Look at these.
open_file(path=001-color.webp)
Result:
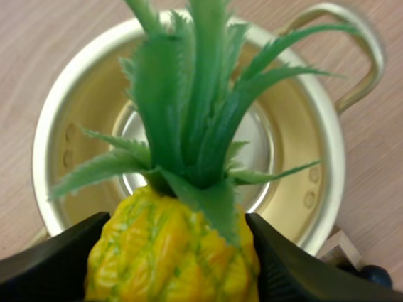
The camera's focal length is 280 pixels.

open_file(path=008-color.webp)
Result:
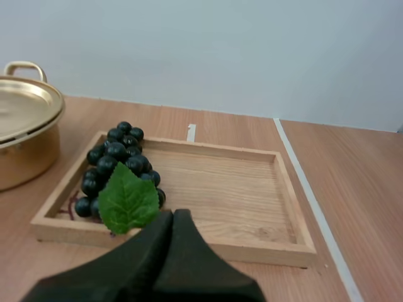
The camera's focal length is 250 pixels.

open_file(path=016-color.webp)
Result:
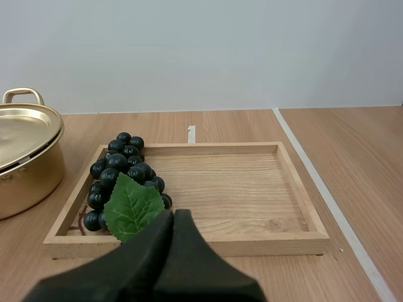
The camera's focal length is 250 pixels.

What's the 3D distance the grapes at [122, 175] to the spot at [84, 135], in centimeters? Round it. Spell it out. Twenty-four centimetres
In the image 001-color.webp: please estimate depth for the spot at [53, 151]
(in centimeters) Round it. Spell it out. Fifteen centimetres
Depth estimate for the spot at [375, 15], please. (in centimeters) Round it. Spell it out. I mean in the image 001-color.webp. Twenty centimetres
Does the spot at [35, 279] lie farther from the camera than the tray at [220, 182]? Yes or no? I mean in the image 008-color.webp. No
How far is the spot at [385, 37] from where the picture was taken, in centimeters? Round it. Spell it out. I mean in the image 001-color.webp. Twenty-one centimetres
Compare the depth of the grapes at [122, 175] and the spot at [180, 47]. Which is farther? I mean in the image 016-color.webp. The spot at [180, 47]
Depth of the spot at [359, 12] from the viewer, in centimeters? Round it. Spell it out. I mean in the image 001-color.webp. Twenty centimetres
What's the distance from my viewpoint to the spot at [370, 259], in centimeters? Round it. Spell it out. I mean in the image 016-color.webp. Twenty-three centimetres
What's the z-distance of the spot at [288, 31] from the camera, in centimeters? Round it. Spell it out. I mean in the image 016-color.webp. Forty centimetres
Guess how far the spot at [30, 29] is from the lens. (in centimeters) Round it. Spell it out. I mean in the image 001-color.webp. Twenty-one centimetres
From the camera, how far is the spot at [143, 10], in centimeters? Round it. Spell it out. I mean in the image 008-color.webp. Thirty-eight centimetres
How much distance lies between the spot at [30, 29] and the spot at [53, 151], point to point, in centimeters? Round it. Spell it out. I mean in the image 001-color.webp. Twelve centimetres
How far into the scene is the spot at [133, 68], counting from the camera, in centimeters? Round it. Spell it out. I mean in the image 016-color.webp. Forty-three centimetres
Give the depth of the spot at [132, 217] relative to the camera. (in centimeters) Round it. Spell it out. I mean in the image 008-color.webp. Twenty-two centimetres
